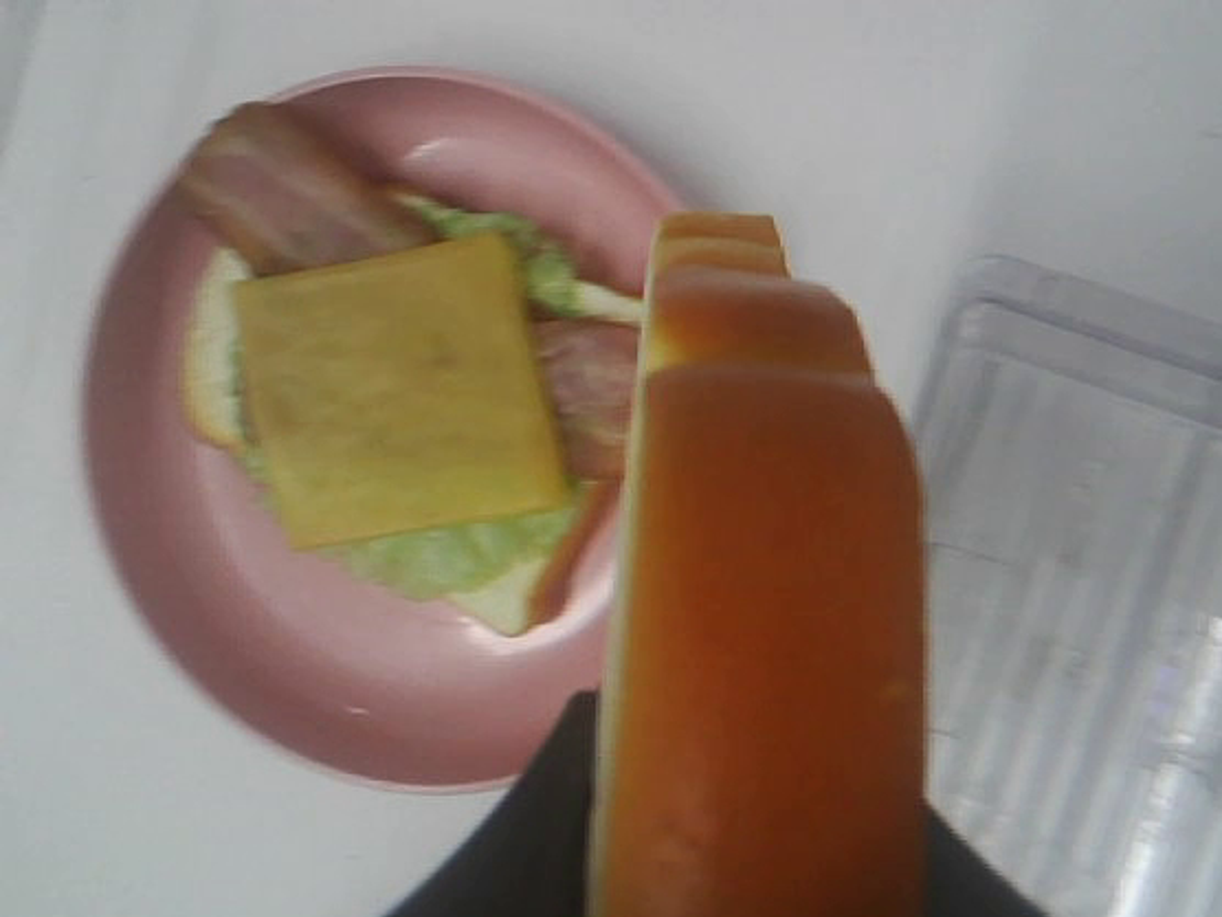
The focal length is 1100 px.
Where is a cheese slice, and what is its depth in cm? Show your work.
Position in the image: (392, 383)
Edges: (253, 422), (537, 366)
Span in pixels = sqrt((537 - 253)^2 + (422 - 366)^2) = 289 px
Physical span ≈ 8.5 cm
Distance from the camera = focal length * physical span / span in pixels = 1100 * 8.5 / 289 = 32.4 cm
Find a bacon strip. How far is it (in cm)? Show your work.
Position in the image: (295, 210)
Edges: (254, 267), (342, 160)
Span in pixels = sqrt((342 - 254)^2 + (267 - 160)^2) = 139 px
Physical span ≈ 4.0 cm
Distance from the camera = focal length * physical span / span in pixels = 1100 * 4.0 / 139 = 31.7 cm
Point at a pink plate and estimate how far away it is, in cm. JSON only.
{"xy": [383, 687], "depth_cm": 34.1}
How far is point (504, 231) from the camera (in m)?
0.313
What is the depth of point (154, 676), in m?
0.360
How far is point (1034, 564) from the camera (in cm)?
31.8
